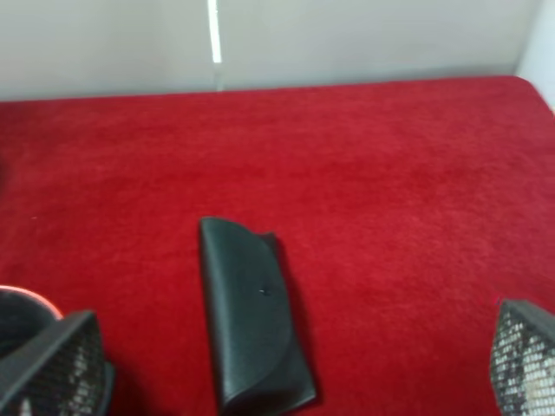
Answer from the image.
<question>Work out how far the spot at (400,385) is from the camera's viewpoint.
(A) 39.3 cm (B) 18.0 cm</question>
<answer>A</answer>
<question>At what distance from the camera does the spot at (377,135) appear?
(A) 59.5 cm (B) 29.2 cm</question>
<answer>A</answer>
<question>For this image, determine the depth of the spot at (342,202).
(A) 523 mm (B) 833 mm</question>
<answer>A</answer>
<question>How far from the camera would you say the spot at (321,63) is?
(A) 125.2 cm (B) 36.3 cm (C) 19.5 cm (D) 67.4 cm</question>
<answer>D</answer>
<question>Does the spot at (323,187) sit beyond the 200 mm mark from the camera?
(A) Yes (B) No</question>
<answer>A</answer>
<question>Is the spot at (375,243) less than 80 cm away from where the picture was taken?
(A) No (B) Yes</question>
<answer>B</answer>
